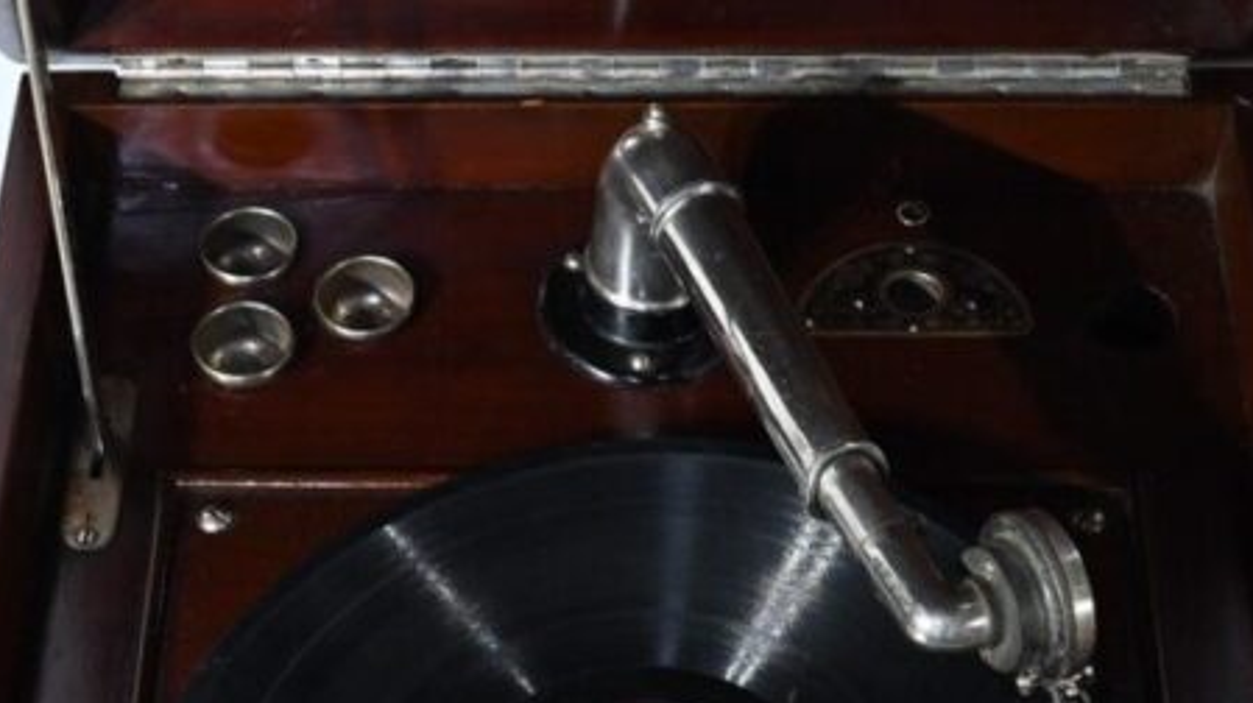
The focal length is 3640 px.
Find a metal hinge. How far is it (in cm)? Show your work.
Pixel: (634, 76)
Edges: (57, 68), (1187, 76)
Span in the image = √((1187 − 57)² + (76 − 68)²) = 1130 px
True span ≈ 38.2 cm
Depth = focal length × true span ÷ span in the image = 3640 × 38.2 ÷ 1130 = 123.1 cm
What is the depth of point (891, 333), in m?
1.226
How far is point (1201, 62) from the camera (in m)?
1.237
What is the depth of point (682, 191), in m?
1.128
